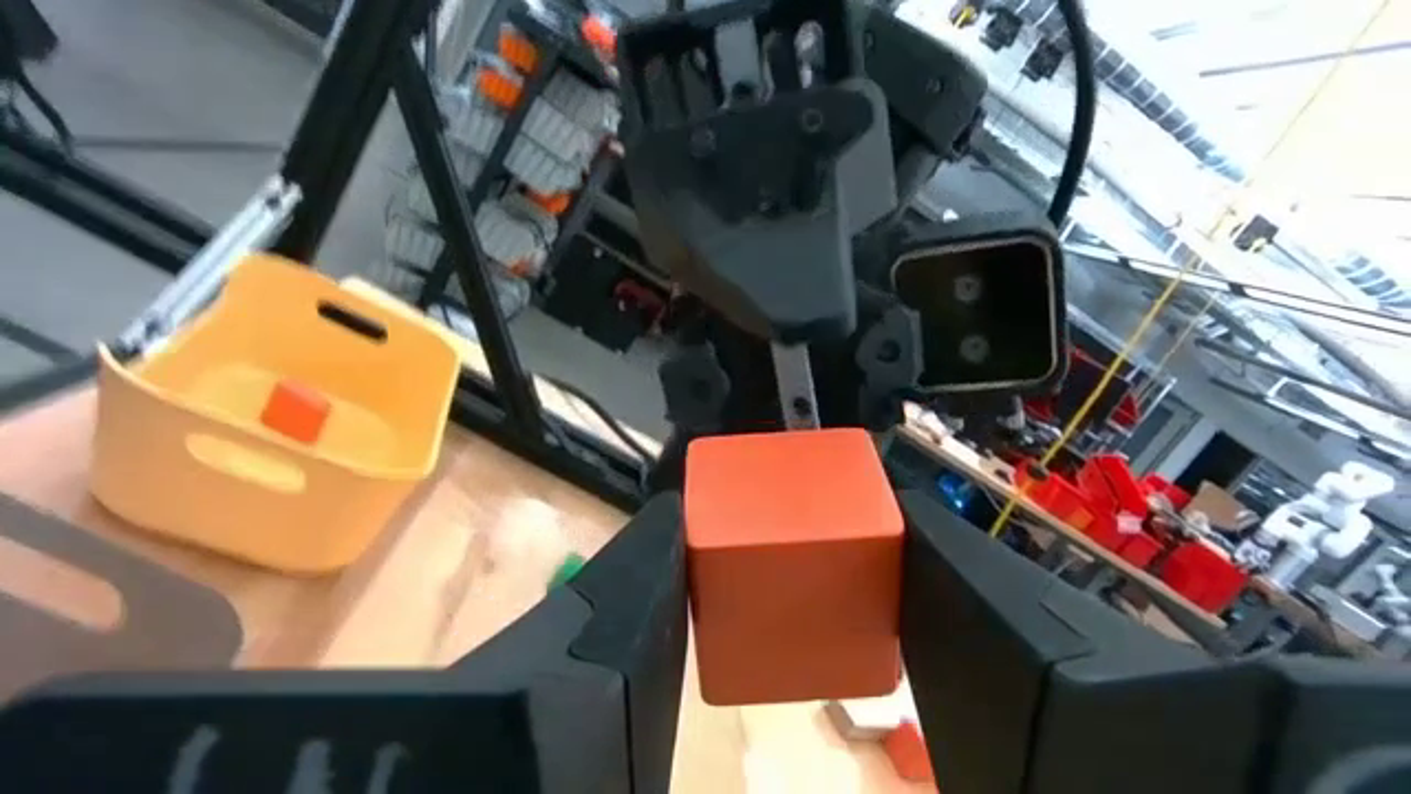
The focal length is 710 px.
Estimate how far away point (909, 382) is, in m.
0.208
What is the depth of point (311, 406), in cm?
42.3
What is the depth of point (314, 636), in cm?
32.4
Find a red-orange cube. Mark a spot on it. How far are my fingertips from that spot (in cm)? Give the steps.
Where the fingertips would meet: at (777, 520), depth ≈ 10.9 cm
Red-orange cube: at (790, 503), depth ≈ 9.4 cm
Forward = object depth − fingertip depth = 9.4 − 10.9 = -1.5 cm
Right of the fingertips ≈ 0.0 cm
Down from the fingertips ≈ -0.5 cm
Straight-line distance = √(forward² + right² + down²) = √((-1.5)² + 0.0² + (-0.5)²) = 1.6 cm
